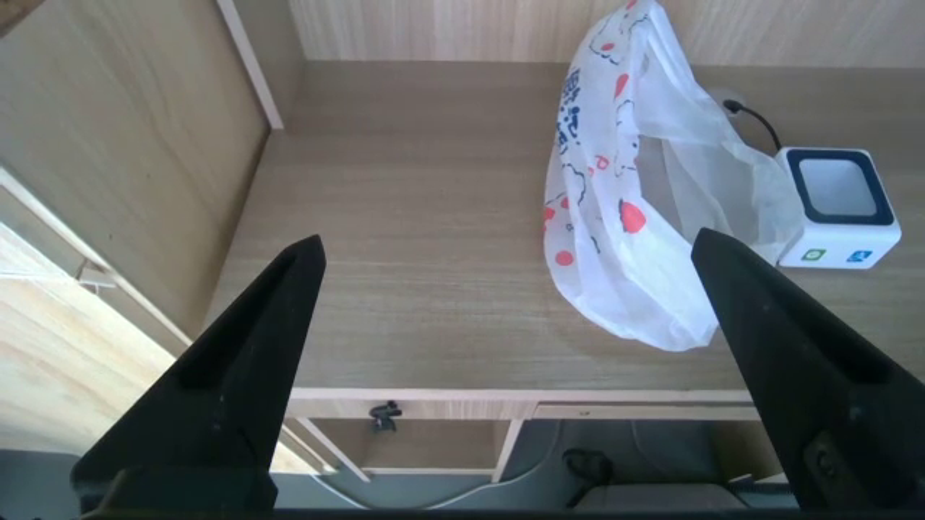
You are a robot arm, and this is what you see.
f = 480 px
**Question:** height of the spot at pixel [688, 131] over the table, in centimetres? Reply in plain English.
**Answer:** It's 3.6cm up.

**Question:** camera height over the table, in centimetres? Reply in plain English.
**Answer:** The camera is at 40.1cm.

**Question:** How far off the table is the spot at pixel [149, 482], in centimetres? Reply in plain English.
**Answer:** It's 33.2cm up.

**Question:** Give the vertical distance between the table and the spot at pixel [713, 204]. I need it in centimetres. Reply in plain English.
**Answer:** It's 1.6cm up.

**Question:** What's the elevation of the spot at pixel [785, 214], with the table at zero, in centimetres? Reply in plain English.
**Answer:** It's 6.0cm up.

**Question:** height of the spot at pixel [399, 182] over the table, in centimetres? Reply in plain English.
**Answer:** It's 0.0cm up.

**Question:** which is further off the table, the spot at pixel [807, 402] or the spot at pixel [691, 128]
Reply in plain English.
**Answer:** It's the spot at pixel [807, 402].

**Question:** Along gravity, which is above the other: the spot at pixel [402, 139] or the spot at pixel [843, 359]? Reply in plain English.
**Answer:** The spot at pixel [843, 359] is higher.

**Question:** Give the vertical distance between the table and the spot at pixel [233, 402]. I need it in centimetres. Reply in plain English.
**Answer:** It's 32.1cm up.

